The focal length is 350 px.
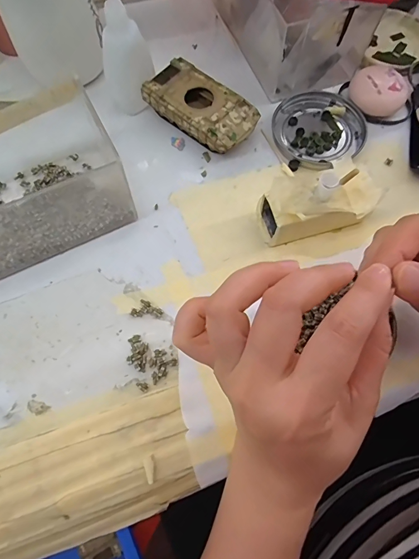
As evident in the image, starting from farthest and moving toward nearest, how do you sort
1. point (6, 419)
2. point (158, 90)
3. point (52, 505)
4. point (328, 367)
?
point (158, 90)
point (6, 419)
point (52, 505)
point (328, 367)

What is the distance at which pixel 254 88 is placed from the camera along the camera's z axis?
333 millimetres

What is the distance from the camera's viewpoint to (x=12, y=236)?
0.875ft

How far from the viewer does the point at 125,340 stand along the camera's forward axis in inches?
9.76

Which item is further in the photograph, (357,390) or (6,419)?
(6,419)

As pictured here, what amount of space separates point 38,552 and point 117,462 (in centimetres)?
7.0

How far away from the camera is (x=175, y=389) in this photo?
0.234 metres

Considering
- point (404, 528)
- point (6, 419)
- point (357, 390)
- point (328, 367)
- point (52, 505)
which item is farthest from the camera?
point (404, 528)

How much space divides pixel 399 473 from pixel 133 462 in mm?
223

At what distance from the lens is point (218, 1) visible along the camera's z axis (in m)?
0.363

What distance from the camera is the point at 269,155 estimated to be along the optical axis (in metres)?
0.303

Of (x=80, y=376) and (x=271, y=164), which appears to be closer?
(x=80, y=376)

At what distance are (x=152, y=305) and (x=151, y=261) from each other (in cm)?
3.5

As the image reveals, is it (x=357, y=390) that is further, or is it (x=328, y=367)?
(x=357, y=390)

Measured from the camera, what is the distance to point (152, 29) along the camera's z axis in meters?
0.372

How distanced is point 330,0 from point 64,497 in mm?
382

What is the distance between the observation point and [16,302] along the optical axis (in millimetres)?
257

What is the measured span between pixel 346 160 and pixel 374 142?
6.2 cm

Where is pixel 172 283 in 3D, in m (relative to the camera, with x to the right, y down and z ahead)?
(-0.028, 0.003, 0.263)

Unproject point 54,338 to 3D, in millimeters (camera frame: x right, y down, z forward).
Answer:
(-109, 42, 249)

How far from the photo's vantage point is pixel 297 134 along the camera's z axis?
0.308 metres

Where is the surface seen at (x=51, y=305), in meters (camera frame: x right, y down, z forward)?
(-0.115, 0.019, 0.256)

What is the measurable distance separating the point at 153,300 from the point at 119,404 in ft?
0.241
